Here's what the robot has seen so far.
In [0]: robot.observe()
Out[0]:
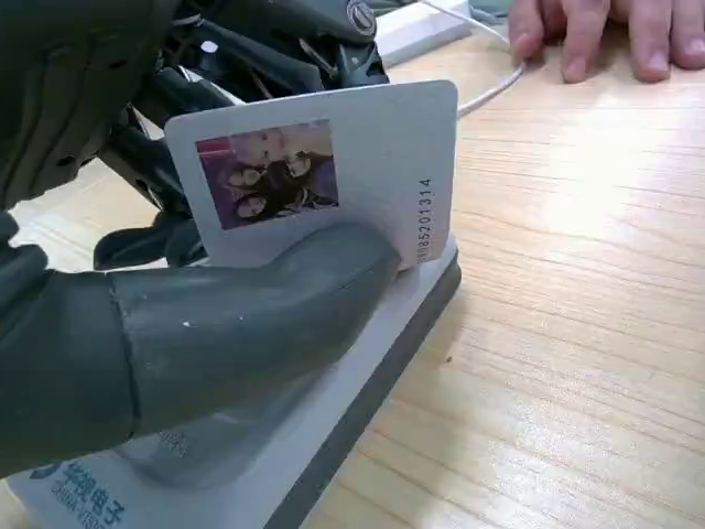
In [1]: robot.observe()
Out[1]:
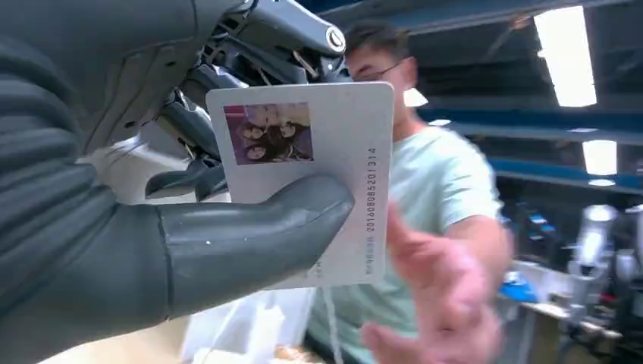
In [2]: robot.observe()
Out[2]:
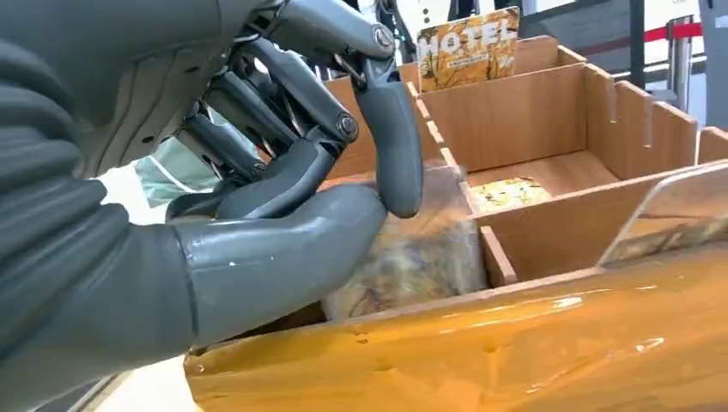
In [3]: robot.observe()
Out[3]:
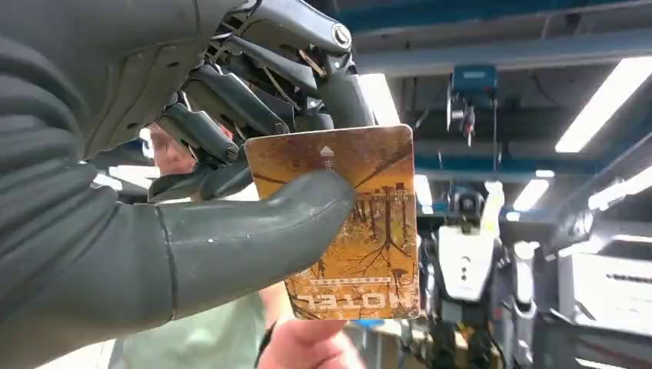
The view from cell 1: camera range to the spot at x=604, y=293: 61 inches
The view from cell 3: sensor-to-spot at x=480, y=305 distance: 67 inches
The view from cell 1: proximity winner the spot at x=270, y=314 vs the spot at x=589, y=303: the spot at x=270, y=314
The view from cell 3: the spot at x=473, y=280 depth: 66 inches
